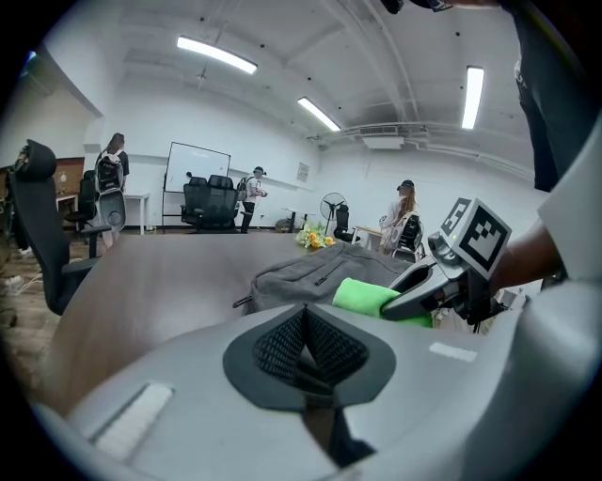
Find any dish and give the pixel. No dish in view, so I can't say.
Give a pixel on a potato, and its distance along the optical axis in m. I don't see a potato.
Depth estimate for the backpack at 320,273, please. 0.33 meters, roughly.
